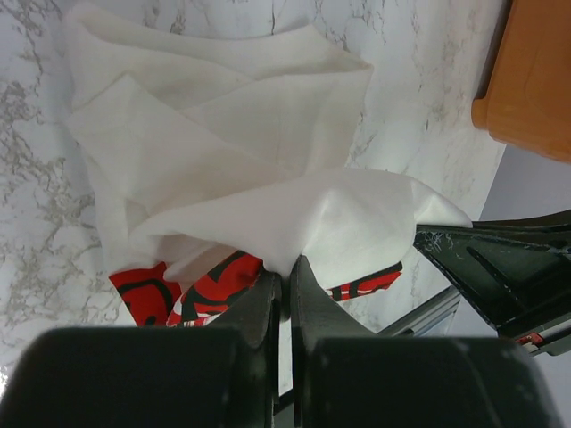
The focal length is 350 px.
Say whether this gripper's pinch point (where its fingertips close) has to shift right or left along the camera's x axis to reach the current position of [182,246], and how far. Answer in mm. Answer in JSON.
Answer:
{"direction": "left", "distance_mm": 75}

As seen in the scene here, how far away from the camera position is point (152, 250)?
24.9 cm

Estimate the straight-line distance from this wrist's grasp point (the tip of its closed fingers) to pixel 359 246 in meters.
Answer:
0.04

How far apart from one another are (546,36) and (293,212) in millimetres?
412

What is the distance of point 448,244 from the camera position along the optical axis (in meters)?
0.23

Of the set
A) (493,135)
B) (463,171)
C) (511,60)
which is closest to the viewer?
(511,60)

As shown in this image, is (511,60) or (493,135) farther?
(493,135)

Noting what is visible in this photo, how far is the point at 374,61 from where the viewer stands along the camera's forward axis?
325 millimetres

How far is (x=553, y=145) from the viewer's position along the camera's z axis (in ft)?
1.35

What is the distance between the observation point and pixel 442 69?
39.7 cm

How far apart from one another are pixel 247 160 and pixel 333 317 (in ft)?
0.65

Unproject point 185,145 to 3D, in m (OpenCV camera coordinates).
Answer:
(-0.069, -0.046, 0.228)

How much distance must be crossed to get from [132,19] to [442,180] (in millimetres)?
451

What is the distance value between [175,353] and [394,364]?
2.0cm

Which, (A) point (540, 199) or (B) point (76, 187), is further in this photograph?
(A) point (540, 199)

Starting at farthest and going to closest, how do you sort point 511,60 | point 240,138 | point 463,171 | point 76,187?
1. point 463,171
2. point 511,60
3. point 240,138
4. point 76,187

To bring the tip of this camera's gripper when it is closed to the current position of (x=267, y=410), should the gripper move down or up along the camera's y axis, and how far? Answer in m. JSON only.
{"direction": "down", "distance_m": 0.020}

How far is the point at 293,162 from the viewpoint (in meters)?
0.30

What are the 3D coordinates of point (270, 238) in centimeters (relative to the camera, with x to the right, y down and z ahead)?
(-0.8, 0.9, 14.1)

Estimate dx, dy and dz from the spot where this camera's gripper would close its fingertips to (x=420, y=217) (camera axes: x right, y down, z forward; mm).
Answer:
(83, -18, 70)

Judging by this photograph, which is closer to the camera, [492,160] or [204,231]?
[204,231]

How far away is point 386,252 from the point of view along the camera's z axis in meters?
0.19

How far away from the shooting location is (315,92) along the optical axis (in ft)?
0.96

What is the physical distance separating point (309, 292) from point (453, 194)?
0.53 meters

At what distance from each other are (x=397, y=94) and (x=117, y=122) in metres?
0.28

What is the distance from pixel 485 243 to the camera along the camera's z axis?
0.707 ft

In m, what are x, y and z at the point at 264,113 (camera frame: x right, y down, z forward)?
(-0.020, -0.079, 0.273)
